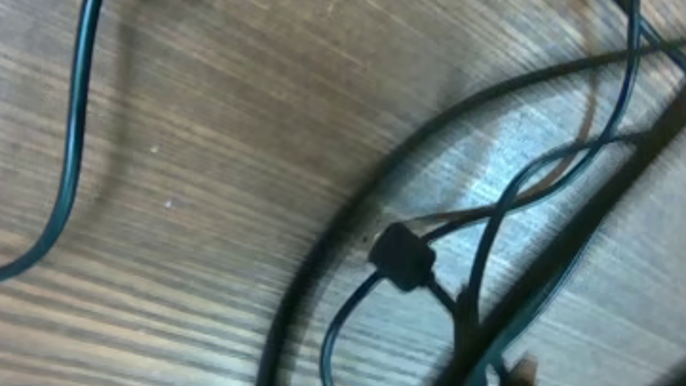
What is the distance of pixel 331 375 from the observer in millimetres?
205

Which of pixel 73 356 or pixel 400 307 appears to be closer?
pixel 73 356

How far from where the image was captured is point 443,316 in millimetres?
214

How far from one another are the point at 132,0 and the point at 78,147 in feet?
0.12

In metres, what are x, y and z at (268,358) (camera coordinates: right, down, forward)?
(-0.023, 0.052, 0.194)

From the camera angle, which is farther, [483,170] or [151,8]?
[483,170]

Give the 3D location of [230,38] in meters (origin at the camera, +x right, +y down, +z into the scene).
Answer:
(-0.027, -0.038, 0.154)

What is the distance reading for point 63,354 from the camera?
168mm

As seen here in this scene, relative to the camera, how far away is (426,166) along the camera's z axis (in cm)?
18.8

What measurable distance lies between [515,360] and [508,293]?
33mm

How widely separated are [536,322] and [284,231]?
0.11 metres

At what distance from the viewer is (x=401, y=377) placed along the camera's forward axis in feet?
0.71

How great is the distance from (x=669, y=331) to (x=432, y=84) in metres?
0.18

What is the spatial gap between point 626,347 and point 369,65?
18.0 centimetres

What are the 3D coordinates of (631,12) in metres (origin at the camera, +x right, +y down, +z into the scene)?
(0.093, -0.058, 0.195)

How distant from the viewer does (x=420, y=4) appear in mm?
168

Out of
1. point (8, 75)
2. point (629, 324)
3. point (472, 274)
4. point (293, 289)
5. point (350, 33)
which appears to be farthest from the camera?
point (629, 324)

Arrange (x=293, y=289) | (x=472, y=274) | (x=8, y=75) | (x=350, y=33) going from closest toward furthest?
(x=8, y=75) → (x=350, y=33) → (x=293, y=289) → (x=472, y=274)

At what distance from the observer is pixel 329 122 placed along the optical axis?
0.17 metres

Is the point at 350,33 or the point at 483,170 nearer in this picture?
the point at 350,33

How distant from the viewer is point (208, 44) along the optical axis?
0.500 ft

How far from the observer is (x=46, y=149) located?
0.486 feet

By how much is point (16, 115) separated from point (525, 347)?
0.622 ft
